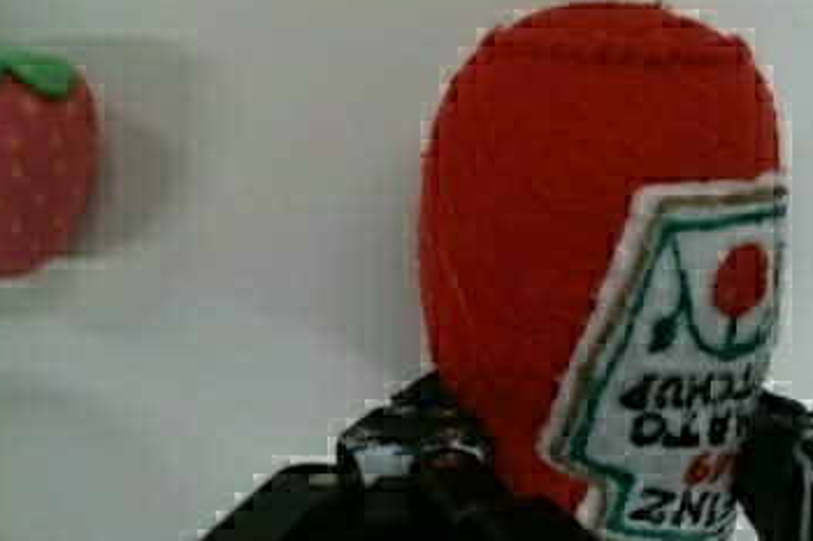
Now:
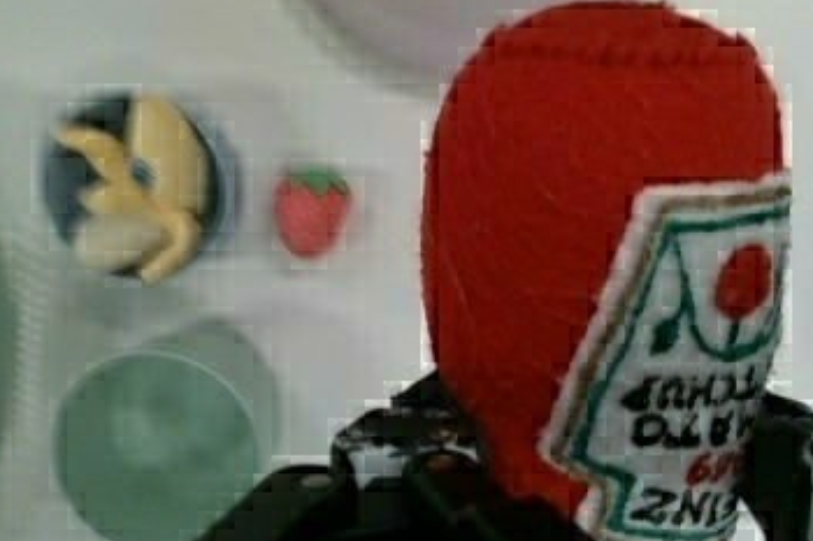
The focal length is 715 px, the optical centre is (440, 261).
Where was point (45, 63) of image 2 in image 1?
out of view
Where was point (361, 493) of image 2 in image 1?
on the gripper
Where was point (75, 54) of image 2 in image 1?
out of view
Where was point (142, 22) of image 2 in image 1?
out of view
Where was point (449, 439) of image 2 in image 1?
on the gripper
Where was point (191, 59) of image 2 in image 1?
out of view
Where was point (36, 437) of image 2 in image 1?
out of view
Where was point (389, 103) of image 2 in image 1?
out of view
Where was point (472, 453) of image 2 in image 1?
on the gripper
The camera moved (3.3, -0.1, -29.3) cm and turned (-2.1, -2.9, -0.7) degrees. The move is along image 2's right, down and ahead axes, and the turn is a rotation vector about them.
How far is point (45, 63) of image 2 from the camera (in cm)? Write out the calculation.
Same point in image 1: out of view, so can't triangulate
Depth by eye: about 45.0 cm
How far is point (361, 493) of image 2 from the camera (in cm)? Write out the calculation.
Same point in image 1: it moves with the camera, so can't triangulate
Depth by eye: about 10.8 cm
